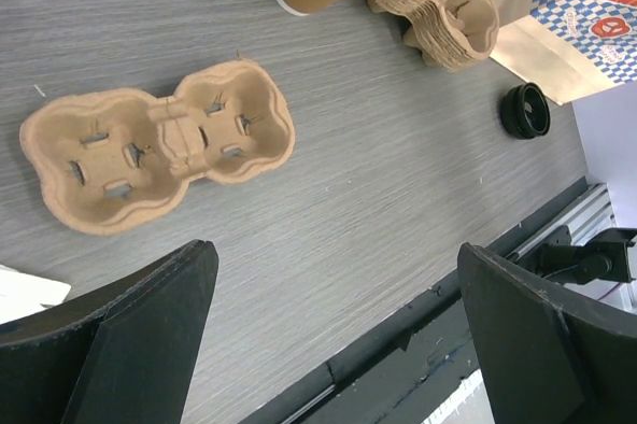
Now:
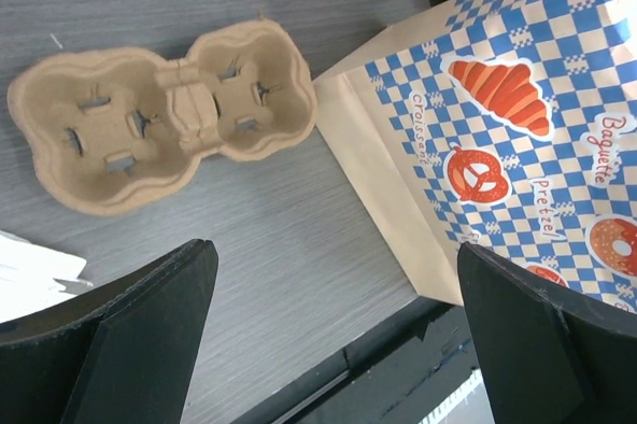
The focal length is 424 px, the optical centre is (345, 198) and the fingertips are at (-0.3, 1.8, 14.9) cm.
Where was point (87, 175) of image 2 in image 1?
[88, 201]
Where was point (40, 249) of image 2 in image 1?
[27, 276]
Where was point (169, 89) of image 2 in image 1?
[159, 123]
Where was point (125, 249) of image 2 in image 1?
[108, 274]
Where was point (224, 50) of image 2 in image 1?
[208, 87]
